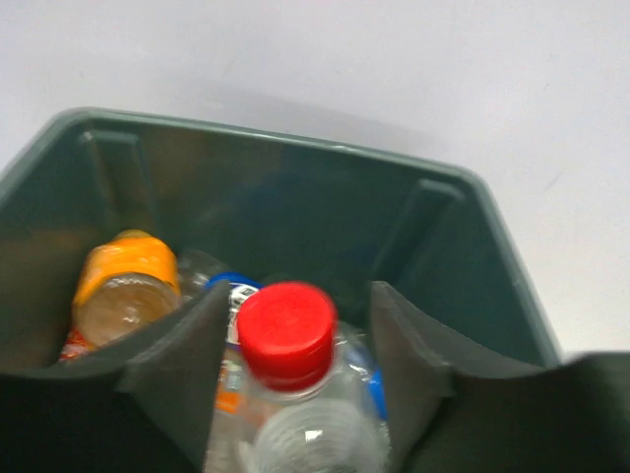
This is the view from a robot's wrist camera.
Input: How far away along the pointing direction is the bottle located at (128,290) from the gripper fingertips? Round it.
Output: The bottle located at (128,290) is 5 cm ahead.
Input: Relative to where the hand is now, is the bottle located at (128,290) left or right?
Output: Going by the photo, left.
